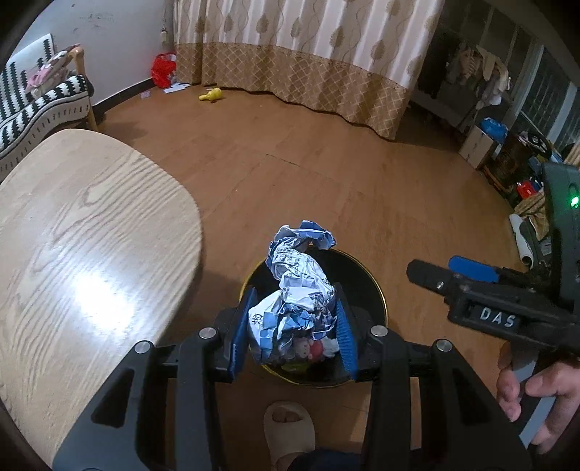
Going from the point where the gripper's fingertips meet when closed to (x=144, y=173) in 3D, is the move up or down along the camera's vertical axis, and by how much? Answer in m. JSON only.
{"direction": "up", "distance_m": 0.094}

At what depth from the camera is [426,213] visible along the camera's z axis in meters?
0.935

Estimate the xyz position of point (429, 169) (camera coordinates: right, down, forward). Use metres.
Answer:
(0.927, -0.440, 1.237)

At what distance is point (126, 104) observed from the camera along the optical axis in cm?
121.6

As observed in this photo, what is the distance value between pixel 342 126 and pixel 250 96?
710mm

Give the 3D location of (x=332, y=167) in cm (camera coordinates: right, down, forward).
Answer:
(19.2, -31.0, 98.3)

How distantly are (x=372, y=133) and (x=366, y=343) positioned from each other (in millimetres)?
1573

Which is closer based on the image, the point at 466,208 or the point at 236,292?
the point at 236,292

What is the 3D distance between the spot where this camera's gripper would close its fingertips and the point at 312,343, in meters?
0.346

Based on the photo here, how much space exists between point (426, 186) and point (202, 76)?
188.6 cm

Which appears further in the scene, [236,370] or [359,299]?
[359,299]

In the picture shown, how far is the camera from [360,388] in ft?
1.501

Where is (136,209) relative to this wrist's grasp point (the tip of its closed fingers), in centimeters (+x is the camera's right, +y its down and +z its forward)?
(-12.7, -5.5, 1.9)

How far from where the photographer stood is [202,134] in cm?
99.5

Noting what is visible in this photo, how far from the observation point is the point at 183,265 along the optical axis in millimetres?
132

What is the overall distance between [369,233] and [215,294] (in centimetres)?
56.2

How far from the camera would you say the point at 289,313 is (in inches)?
3.73

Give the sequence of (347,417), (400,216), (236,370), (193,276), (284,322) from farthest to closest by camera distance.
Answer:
(400,216) → (347,417) → (193,276) → (284,322) → (236,370)

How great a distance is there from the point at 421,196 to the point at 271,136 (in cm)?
84.2

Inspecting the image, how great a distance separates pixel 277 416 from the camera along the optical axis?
37.3 centimetres

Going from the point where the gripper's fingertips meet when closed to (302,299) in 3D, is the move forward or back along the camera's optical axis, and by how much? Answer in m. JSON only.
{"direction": "back", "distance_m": 0.032}

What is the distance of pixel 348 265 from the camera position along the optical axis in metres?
0.395

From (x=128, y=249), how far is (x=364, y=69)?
1506 millimetres

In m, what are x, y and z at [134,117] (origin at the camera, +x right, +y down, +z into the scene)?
(-1.059, -0.791, 1.073)

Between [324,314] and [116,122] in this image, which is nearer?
[324,314]

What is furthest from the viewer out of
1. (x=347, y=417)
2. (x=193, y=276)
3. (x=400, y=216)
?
(x=400, y=216)

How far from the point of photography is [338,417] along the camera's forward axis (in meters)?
0.404
